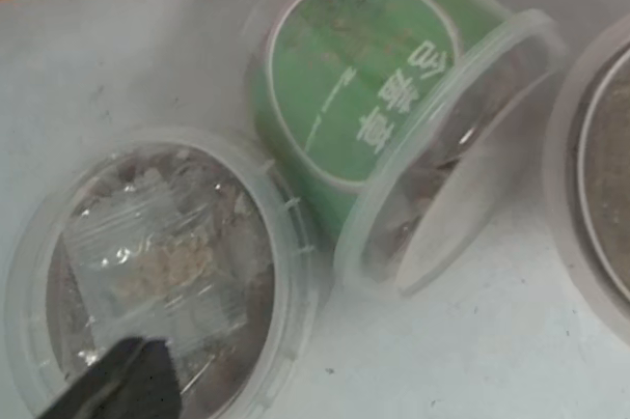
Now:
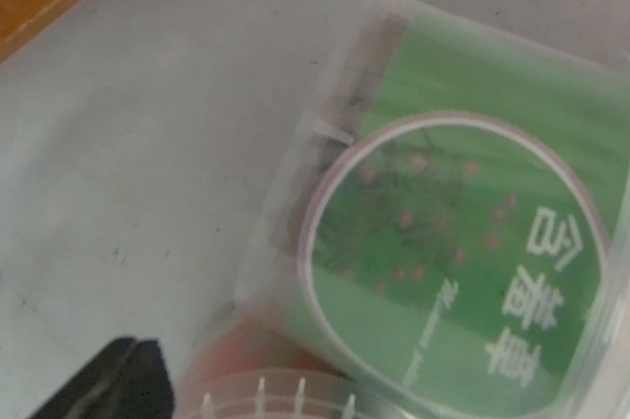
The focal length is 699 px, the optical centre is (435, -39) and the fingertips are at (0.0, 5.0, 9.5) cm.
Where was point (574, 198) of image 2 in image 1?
[450, 42]
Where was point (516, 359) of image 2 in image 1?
[377, 130]
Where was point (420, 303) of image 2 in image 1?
[330, 79]
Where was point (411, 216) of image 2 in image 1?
[343, 22]
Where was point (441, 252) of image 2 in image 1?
[353, 48]
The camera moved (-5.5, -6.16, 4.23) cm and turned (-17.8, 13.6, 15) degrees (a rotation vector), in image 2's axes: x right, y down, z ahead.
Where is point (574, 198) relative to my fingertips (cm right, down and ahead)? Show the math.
Same point in image 1: (450, 42)
Lens distortion: small
Corrected for the turn = (450, 42) rotated by (17.8, -13.6, -15) degrees = (274, -161)
Parallax in y = -161 − 198 = -359 px
Pixels from centre = -161 − (-39) = -122 px
Depth = (focal length × move down − pixels from centre × move ahead) ÷ parallax = (699 × (-6.16) − (-122) × 4.23) ÷ (-359) = (-4305.84 − (-516.06)) ÷ (-359) = -3789.78 ÷ (-359) = 10.6 cm
Right of the camera ≈ 2.1 cm
Down from the camera ≈ 3.4 cm
Offset = (right, down, depth) − fingertips = (2.1, 3.4, 10.6) − (0.0, 5.0, 9.5) = (2.1, -1.6, 1.1) cm
Is that point where the fingertips would close? no
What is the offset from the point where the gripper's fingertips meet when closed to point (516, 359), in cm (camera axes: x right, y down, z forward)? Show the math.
Same point in image 1: (377, 130)
Lens distortion: small
Corrected for the turn = (377, 130) rotated by (17.8, -13.6, -15) degrees = (227, -55)
Parallax in y = -55 − 359 = -414 px
Pixels from centre = -55 − (-39) = -16 px
Depth = (focal length × move down − pixels from centre × move ahead) ÷ parallax = (699 × (-6.16) − (-16) × 4.23) ÷ (-414) = (-4305.84 − (-67.68)) ÷ (-414) = -4238.16 ÷ (-414) = 10.2 cm
Right of the camera ≈ 1.2 cm
Down from the camera ≈ 5.4 cm
Offset = (right, down, depth) − fingertips = (1.2, 5.4, 10.2) − (0.0, 5.0, 9.5) = (1.2, 0.4, 0.7) cm
Is that point where the fingertips would close? yes
